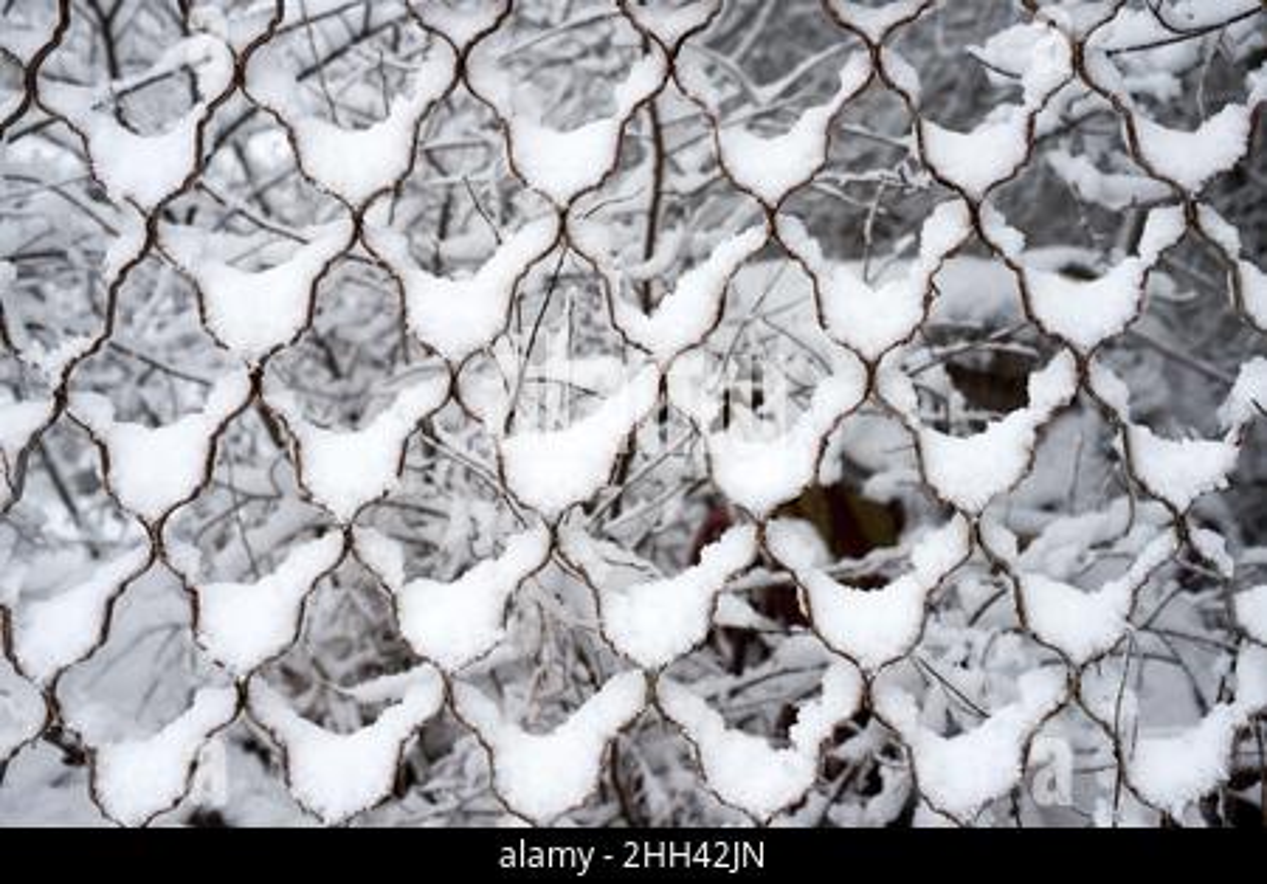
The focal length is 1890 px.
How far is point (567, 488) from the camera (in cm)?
49.9
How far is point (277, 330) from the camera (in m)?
0.49
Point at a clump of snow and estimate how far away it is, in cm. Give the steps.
Position in the image: (750, 753)
Edge pixels: (696, 753), (857, 710)
Apparent size = sqrt((857 - 696)**2 + (753 - 710)**2) = 167 px
True size ~ 4.5 cm
Distance from the camera = focal length * true size / apparent size = 1890 * 4.5 / 167 = 50.9 cm
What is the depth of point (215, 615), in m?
0.51
